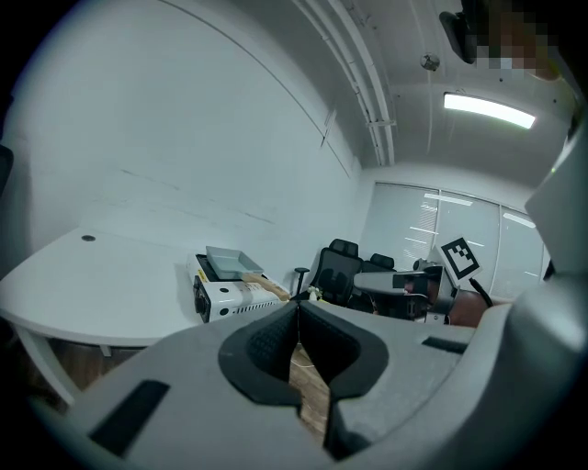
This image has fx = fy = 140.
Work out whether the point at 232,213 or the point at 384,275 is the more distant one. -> point at 232,213
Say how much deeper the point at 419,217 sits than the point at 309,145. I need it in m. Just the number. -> 0.56
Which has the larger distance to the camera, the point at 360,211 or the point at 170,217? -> point at 360,211
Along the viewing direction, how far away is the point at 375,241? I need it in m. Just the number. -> 2.13
